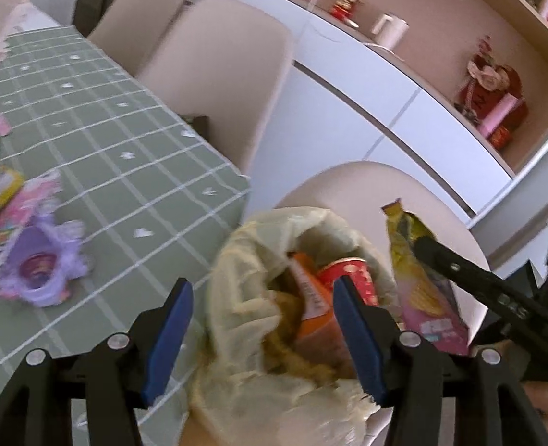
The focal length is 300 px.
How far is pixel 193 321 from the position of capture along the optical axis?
9.29 inches

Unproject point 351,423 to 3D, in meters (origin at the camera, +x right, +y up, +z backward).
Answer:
(0.062, -0.157, -0.187)

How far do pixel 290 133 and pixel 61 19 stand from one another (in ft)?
6.315

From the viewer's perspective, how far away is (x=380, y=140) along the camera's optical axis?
89.3 cm

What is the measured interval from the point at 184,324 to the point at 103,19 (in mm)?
1340

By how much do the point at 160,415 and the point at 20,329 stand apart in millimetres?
127

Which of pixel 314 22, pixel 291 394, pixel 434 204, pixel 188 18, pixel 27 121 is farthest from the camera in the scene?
pixel 314 22

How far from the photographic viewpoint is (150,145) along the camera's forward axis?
0.337m

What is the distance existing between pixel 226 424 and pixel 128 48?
1.167 m

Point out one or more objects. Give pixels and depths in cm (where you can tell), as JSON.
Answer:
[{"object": "yellowish trash bag", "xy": [264, 401], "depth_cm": 17.2}, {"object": "white sideboard", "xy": [384, 97], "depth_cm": 82.0}, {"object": "orange carton", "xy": [314, 314], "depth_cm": 24.5}, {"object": "purple cup", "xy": [38, 266], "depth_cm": 18.5}, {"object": "red cup", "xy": [353, 278]}]

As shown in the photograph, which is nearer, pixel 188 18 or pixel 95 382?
pixel 95 382

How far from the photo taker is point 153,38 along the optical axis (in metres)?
0.809

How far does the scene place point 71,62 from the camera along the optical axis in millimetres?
363

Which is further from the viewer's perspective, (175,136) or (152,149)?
(175,136)

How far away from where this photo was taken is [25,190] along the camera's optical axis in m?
0.195

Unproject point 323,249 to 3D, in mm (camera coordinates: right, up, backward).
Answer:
(62, -33, -362)

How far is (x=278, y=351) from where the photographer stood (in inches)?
7.50

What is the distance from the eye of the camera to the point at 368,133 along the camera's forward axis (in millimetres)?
903
